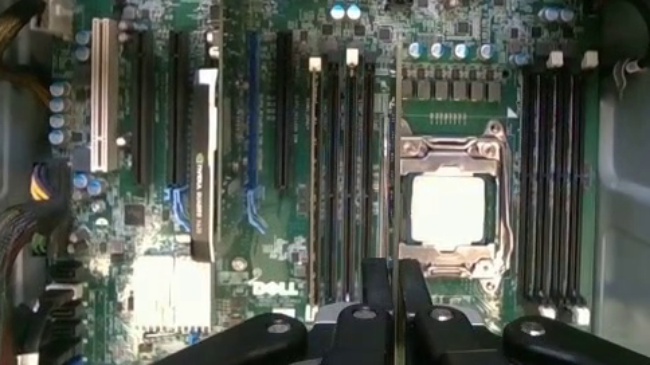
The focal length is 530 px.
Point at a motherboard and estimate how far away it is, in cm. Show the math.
Location: (269, 124)
Edge pixels: (73, 174), (595, 136)
Apparent size = √((595 - 73)² + (174 - 136)²) = 523 px
True size ≈ 30.7 cm
Depth = focal length × true size / apparent size = 530 × 30.7 / 523 = 31.1 cm
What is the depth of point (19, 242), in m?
0.23
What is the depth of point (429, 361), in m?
0.10
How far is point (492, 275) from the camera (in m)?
0.31
